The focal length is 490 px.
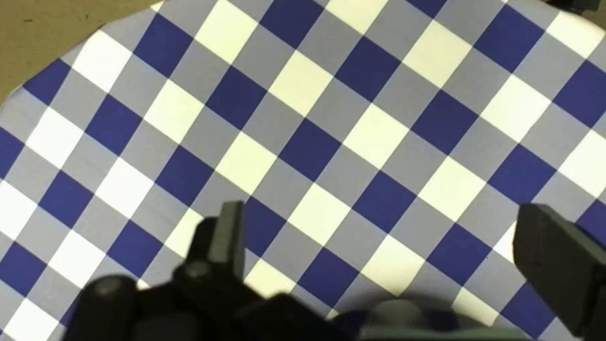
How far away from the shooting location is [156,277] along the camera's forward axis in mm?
471

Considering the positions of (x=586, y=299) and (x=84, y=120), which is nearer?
(x=586, y=299)

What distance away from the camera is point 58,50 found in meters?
1.250

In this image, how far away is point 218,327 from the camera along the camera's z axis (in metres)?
0.098

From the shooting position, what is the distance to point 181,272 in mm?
113

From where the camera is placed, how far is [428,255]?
0.450 meters

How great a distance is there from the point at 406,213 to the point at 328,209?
70mm

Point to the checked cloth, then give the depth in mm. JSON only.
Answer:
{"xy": [318, 144], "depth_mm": 442}

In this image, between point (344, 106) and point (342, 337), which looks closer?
point (342, 337)

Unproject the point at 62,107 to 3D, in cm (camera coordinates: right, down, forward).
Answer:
(-22.5, -5.9, 45.4)

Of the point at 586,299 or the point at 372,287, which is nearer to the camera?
the point at 586,299

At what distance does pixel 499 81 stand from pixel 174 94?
0.286 m

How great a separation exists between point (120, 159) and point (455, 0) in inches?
13.02

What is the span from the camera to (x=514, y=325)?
17.84 inches

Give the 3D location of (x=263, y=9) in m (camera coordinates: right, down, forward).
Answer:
(-0.035, -0.141, 0.431)

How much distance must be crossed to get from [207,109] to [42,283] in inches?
9.47

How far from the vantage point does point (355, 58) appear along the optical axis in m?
0.430

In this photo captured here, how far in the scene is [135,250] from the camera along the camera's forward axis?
0.469 meters
